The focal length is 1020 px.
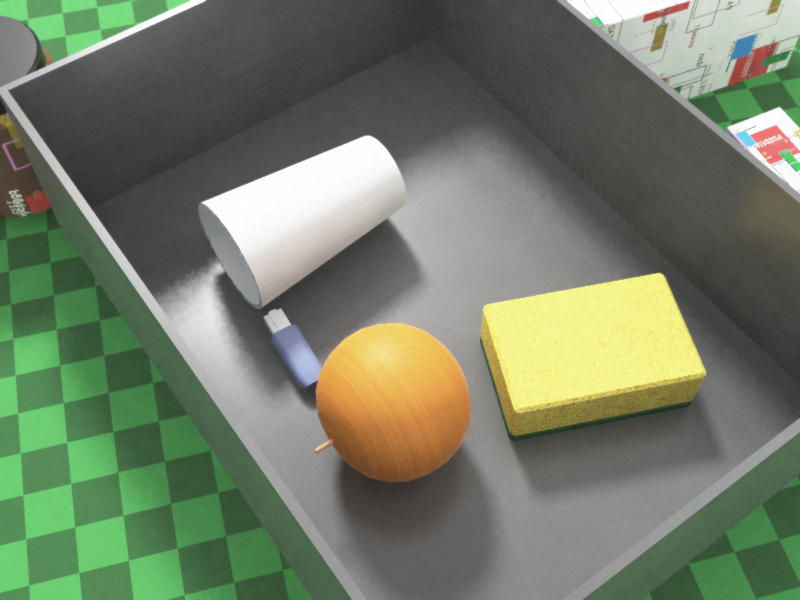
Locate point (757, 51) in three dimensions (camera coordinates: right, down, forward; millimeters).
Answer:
(247, -172, 706)

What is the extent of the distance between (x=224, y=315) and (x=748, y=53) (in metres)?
0.40

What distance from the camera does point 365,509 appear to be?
549mm

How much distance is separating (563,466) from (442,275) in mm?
143

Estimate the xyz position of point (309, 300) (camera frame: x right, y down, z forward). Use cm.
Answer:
(-5.5, 0.0, 62.3)

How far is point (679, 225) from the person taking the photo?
609 mm

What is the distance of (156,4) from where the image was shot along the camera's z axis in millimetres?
776

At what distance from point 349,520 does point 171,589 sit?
0.10 meters

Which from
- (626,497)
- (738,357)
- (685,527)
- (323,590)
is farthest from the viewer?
(738,357)

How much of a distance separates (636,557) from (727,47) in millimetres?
407

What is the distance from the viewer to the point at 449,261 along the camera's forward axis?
25.15 inches

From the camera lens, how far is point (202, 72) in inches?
25.12

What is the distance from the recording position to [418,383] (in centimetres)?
50.0

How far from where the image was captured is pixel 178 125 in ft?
2.16

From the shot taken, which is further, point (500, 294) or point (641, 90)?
point (500, 294)

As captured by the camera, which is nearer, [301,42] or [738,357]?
[738,357]

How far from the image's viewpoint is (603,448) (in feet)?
1.86
